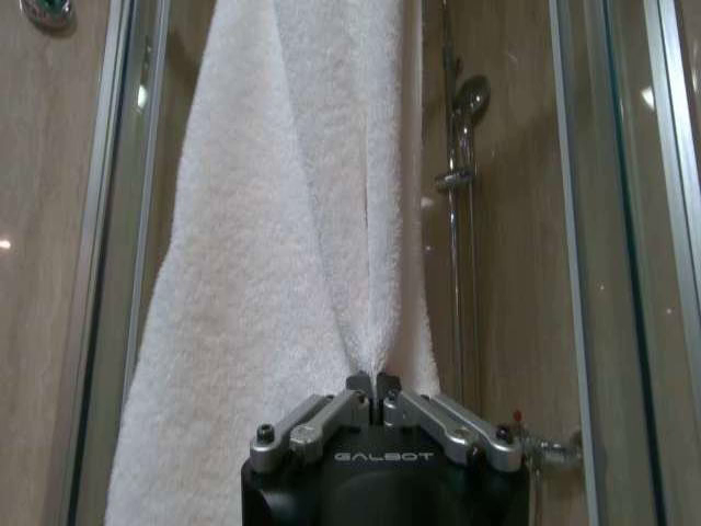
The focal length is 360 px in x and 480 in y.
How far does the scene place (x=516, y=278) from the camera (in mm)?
896

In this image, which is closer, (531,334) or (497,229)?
(531,334)

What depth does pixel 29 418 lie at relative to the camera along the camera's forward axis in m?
0.71

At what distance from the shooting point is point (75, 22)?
0.84 meters

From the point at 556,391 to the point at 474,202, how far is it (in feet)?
1.36

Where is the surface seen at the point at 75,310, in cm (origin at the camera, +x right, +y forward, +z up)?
(-60.4, 76.4, -7.1)

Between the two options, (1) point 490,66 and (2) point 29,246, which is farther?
(1) point 490,66

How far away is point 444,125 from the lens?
3.596ft

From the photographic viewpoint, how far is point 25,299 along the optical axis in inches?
28.51

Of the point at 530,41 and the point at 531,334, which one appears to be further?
the point at 530,41

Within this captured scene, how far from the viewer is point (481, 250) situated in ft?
3.18

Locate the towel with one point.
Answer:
[285,219]

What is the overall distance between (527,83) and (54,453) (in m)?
1.27

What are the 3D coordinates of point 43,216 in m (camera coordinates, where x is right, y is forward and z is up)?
(-0.664, 0.755, 0.080)

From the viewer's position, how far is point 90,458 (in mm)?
660

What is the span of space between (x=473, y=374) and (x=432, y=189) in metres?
0.44

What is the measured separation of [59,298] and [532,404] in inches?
41.97

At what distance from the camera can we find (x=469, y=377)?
95.3 cm
